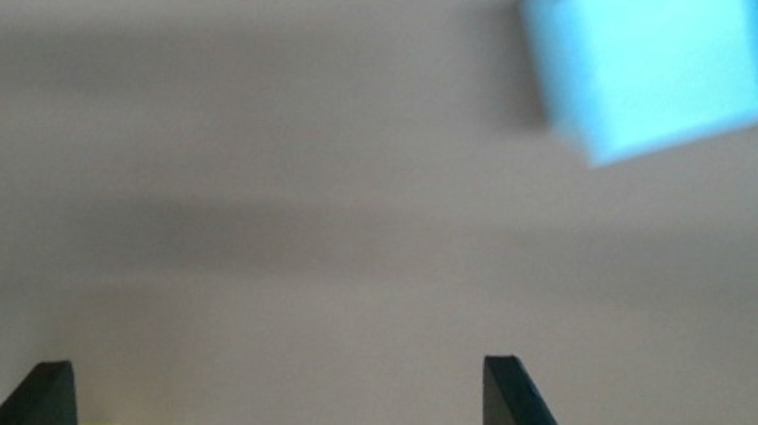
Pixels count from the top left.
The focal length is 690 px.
<question>If I tell the robot to shift its gripper leftward in the camera frame, will that help it reach the light blue block at column 656, row 52?</question>
<answer>No.</answer>
<question>If the camera pans right, does the light blue block at column 656, row 52 leave the frame earlier or later than whatever is at the centre right now?</question>
<answer>Later.</answer>
